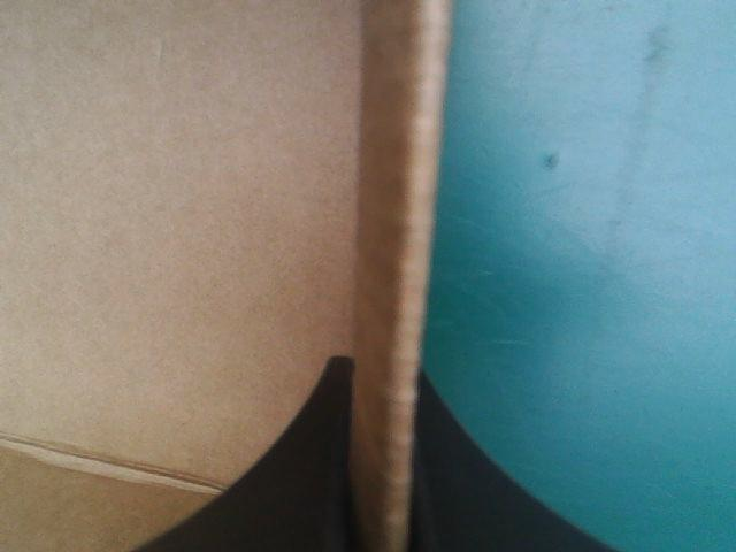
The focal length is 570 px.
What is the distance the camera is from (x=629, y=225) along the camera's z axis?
15.8 centimetres

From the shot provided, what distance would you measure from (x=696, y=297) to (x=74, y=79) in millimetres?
192

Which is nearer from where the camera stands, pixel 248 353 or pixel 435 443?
pixel 435 443

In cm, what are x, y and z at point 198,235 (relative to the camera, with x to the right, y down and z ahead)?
(-5.2, -0.4, 17.8)

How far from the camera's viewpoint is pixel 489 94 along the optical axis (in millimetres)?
158

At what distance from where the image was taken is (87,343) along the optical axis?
0.191m

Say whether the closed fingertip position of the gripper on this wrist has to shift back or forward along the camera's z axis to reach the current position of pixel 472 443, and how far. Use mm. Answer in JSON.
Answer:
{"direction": "back", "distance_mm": 36}

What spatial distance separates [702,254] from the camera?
156 millimetres

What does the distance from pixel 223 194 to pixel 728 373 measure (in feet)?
0.506

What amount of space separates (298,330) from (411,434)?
93mm

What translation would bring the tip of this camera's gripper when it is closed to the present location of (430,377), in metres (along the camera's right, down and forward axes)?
(0.018, 0.008, 0.053)

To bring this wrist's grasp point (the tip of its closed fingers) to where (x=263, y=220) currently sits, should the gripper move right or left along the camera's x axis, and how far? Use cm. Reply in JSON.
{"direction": "left", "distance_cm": 3.2}

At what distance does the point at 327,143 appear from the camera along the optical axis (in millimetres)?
164

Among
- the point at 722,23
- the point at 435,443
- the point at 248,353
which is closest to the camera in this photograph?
the point at 435,443

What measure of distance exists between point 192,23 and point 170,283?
0.079m

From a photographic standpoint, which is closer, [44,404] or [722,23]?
[722,23]

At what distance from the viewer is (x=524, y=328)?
0.551 ft

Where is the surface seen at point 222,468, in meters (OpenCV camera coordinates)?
(-0.048, 0.073, 0.190)

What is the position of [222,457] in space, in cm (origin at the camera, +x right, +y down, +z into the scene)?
(-4.8, 6.9, 18.9)

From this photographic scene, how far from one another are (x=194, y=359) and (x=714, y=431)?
158 mm

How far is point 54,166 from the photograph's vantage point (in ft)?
0.593

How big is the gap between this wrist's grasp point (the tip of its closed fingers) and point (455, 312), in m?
0.056

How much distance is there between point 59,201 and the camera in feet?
0.600

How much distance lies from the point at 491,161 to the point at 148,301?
0.381 ft

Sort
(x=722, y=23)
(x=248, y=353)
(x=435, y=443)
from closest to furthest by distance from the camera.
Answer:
(x=435, y=443) < (x=722, y=23) < (x=248, y=353)

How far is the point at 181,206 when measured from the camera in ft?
0.581
